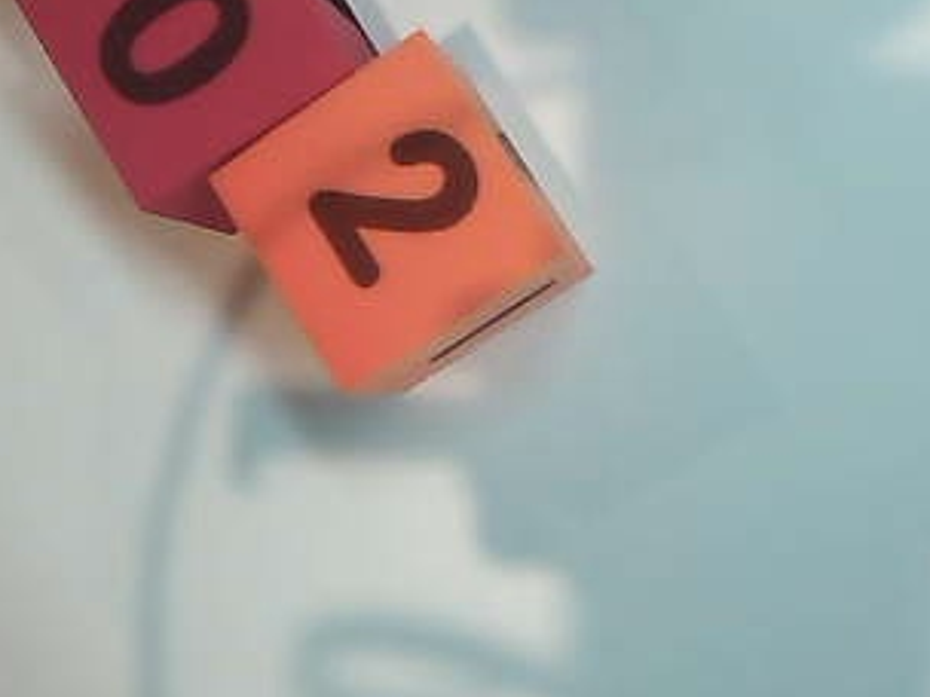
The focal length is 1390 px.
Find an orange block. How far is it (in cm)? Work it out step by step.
Location: (402, 230)
Edge pixels: (283, 293), (509, 148)
Apparent span = sqrt((509 - 283)^2 + (293 - 148)^2) = 269 px
True span ≈ 5.1 cm
Distance = focal length * true span / apparent span = 1390 * 5.1 / 269 = 26.4 cm
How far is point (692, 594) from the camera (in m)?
0.30
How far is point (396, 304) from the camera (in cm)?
25.7
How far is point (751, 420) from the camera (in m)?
0.30
